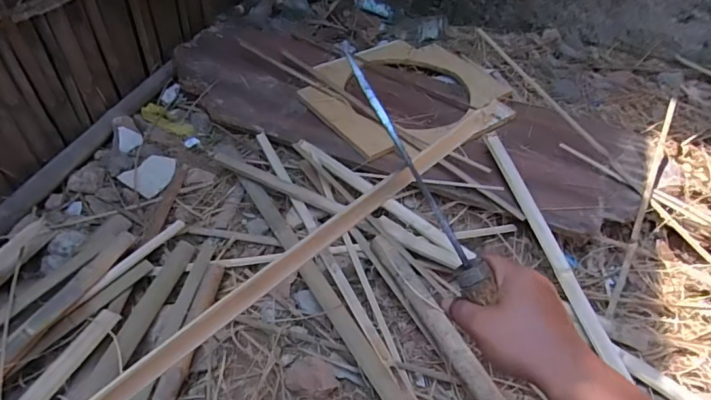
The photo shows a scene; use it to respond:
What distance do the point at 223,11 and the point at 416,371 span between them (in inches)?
49.32

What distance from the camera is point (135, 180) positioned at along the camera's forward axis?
3.337 feet

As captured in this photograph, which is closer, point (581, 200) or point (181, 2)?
point (581, 200)

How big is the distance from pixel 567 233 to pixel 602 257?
10.6 cm

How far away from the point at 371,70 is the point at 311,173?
41.6 centimetres

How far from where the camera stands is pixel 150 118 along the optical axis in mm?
1180

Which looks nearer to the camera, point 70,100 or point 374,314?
point 374,314

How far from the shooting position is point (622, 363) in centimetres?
80.3

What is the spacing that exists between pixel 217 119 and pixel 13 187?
1.458 feet

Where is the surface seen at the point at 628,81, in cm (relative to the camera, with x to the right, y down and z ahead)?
(80.6, -34.9, 141.5)

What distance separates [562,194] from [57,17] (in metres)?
1.084

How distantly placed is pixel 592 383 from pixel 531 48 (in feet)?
4.476

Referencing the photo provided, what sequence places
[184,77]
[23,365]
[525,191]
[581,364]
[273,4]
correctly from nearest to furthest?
[581,364] → [23,365] → [525,191] → [184,77] → [273,4]

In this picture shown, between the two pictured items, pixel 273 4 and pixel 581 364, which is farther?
pixel 273 4

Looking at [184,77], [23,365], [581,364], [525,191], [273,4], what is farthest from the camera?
[273,4]

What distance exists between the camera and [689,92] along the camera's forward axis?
1.403 m

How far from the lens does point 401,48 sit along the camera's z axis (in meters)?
1.373

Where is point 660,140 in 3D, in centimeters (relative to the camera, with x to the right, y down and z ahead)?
(71.6, -13.9, 112.2)

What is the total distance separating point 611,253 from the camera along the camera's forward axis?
1.030m

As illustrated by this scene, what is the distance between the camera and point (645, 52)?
59.87 inches

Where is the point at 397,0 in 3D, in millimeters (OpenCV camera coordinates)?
(142, -669, 1607)

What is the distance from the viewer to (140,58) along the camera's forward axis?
1208 mm

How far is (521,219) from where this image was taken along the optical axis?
0.968m
